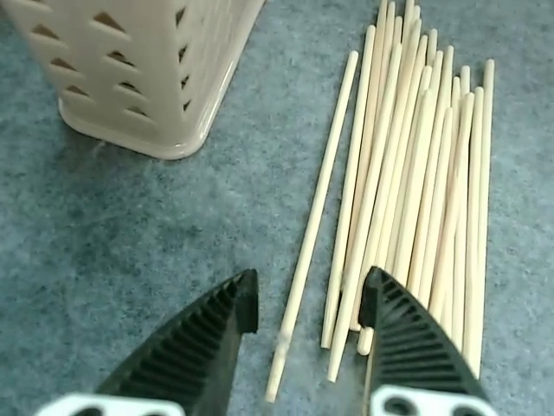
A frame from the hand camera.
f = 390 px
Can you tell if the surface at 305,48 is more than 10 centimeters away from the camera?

yes

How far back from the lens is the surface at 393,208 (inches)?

Around 7.9 inches.

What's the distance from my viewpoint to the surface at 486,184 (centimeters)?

Estimated at 21.8 centimeters.

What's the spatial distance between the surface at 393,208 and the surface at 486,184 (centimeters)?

Close to 6.1 centimeters.

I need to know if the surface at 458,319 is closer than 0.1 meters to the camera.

no

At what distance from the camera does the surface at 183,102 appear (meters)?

Maybe 0.163 meters.

